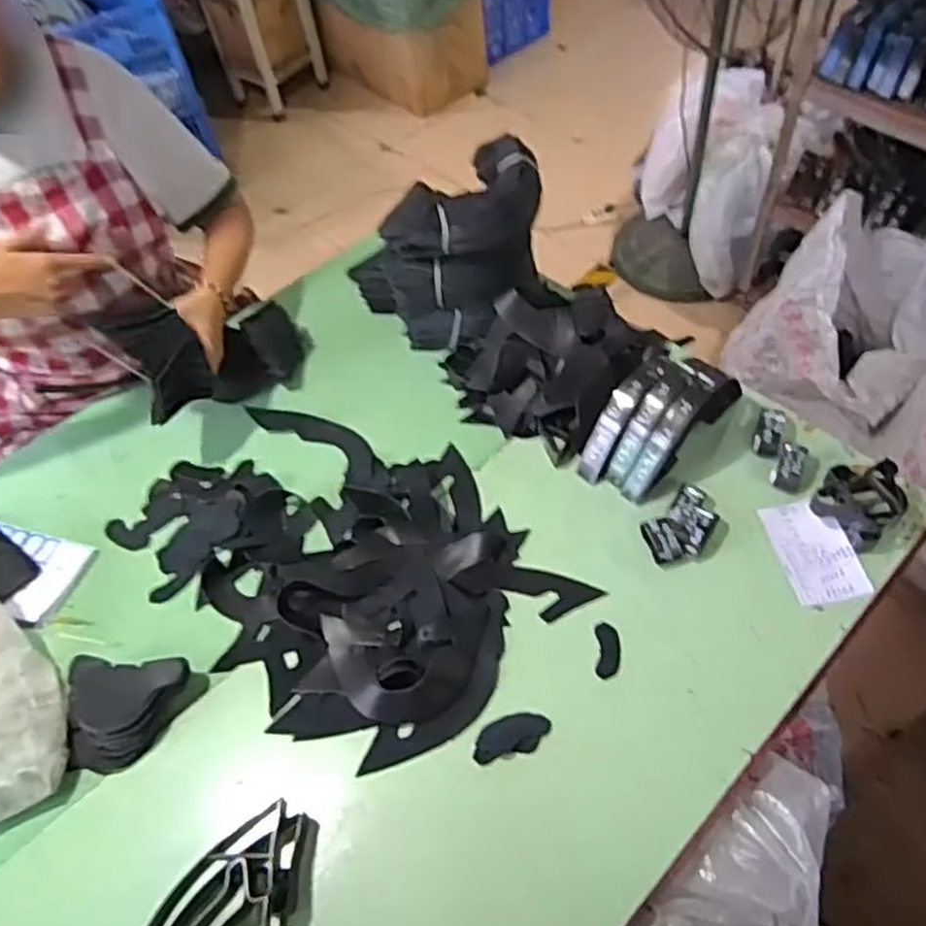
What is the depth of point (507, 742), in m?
0.847
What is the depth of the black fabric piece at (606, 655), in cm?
90.9
